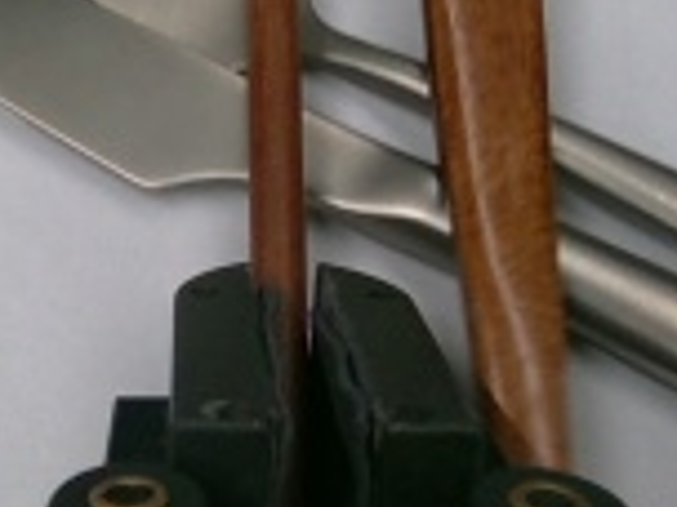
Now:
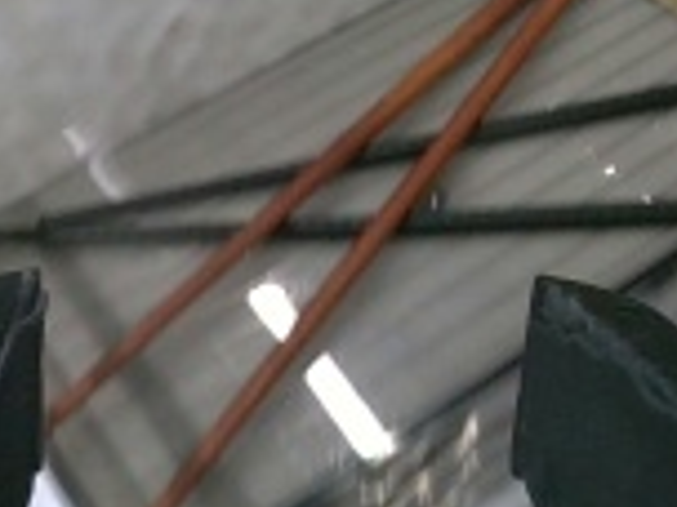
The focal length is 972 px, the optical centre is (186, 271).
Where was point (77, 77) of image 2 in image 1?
out of view
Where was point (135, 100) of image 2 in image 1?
out of view
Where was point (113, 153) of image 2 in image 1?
out of view
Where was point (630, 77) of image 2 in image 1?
out of view
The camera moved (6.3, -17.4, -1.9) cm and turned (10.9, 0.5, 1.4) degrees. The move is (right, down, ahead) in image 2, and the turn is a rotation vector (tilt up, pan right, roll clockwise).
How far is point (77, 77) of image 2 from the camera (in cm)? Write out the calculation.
Match in image 1: out of view, so can't triangulate
Depth by eye ≈ 27.6 cm
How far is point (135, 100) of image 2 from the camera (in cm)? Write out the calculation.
Match in image 1: out of view, so can't triangulate
Depth by eye ≈ 29.4 cm
